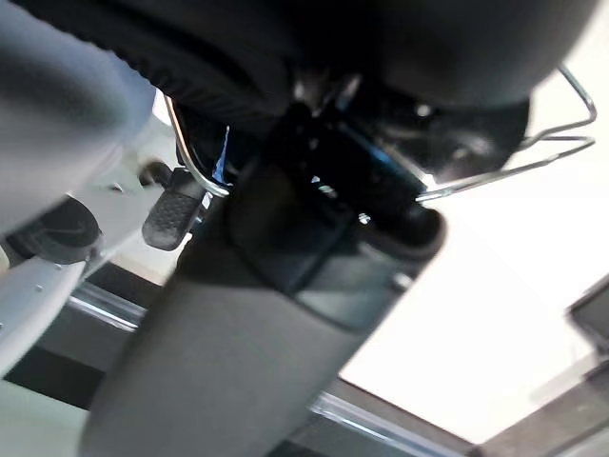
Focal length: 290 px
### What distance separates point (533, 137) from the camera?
about 22.8 in

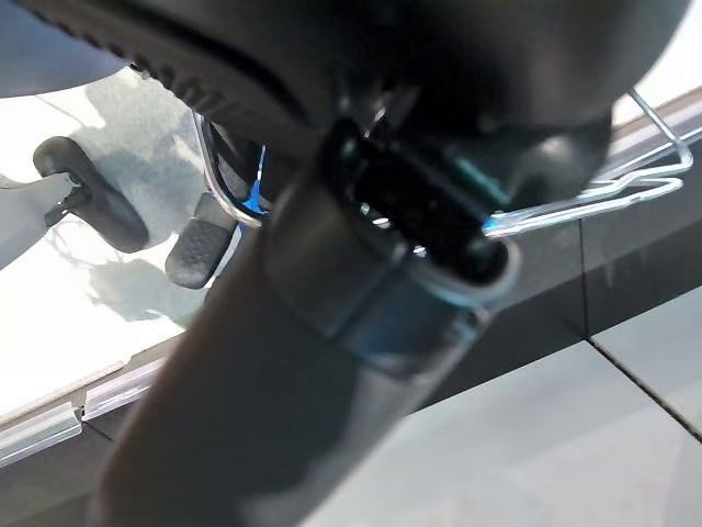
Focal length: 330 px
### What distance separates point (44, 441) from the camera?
about 19.9 in

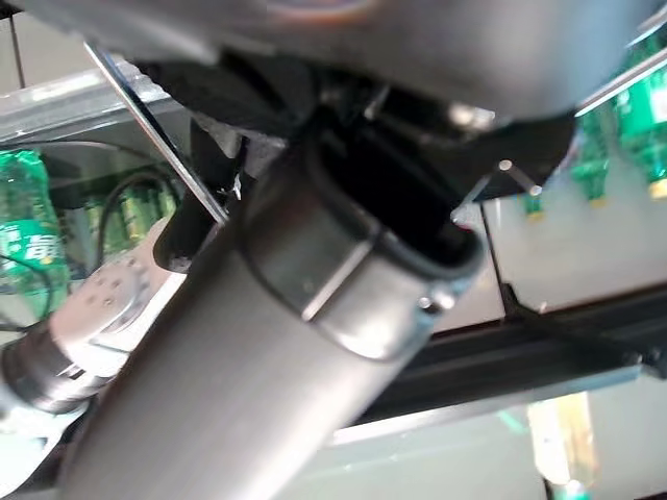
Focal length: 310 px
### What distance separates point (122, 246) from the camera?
about 22.0 in

